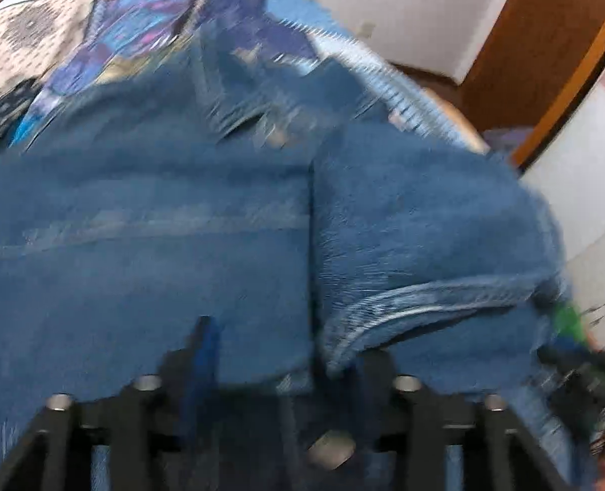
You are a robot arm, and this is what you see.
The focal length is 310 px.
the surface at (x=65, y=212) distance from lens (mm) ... 146
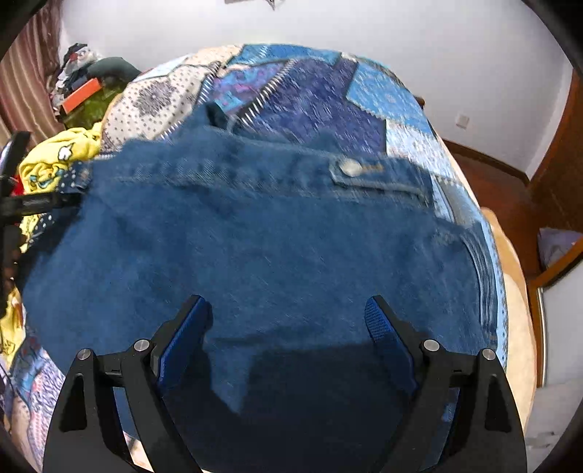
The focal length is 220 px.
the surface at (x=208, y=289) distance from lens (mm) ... 119
